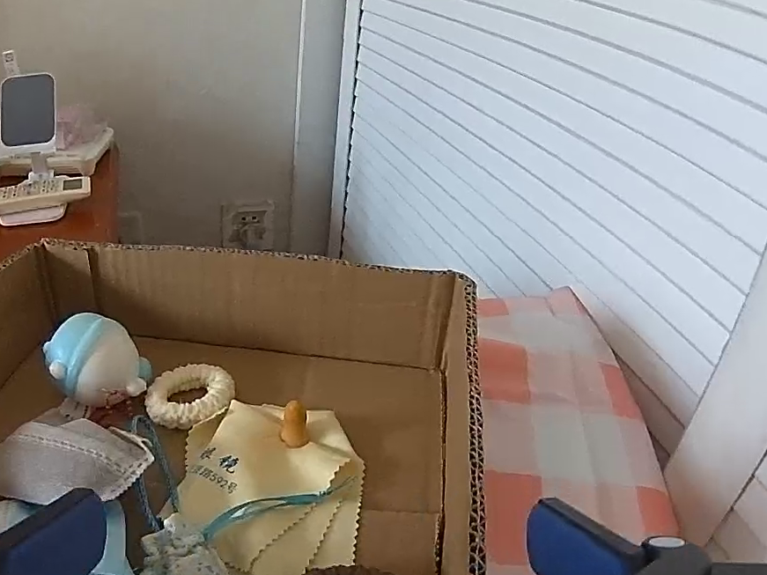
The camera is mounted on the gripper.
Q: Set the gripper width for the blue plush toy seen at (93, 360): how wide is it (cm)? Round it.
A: My estimate is 4 cm.
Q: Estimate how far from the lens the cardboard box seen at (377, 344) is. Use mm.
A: The camera is 369 mm from the cardboard box seen at (377, 344).
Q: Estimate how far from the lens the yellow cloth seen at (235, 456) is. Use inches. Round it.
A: I'd estimate 11 in.
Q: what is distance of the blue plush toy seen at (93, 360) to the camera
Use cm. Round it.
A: 31 cm or so.
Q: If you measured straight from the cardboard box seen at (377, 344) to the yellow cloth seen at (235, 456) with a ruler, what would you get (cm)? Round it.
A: They're about 12 cm apart.
